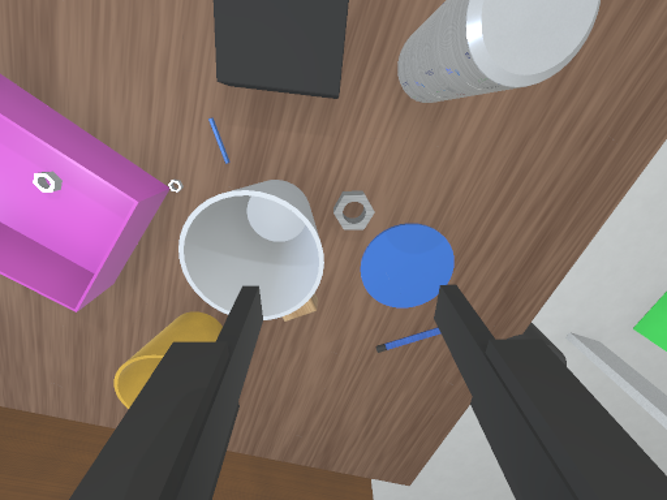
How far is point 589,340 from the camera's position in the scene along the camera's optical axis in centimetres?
138.2

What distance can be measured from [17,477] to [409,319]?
0.610 m

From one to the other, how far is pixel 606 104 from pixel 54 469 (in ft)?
2.714

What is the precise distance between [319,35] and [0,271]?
314 millimetres

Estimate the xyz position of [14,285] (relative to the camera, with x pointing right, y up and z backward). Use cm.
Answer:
(-32.9, -3.7, -30.8)

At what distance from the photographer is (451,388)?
381 millimetres

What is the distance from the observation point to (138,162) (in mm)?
263

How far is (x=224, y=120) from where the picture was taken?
25.1cm

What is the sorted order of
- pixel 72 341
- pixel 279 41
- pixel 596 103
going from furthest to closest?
pixel 72 341 > pixel 596 103 > pixel 279 41

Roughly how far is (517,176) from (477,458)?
2.079 meters

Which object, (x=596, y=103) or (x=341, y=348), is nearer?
(x=596, y=103)

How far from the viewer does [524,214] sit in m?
0.290

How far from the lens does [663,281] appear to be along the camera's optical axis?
1.296 m

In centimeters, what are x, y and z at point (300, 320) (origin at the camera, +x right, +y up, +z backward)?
(-3.7, -7.9, -33.4)

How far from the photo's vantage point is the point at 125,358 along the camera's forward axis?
34.9cm

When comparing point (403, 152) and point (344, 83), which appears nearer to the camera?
point (344, 83)

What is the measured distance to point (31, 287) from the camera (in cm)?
25.3
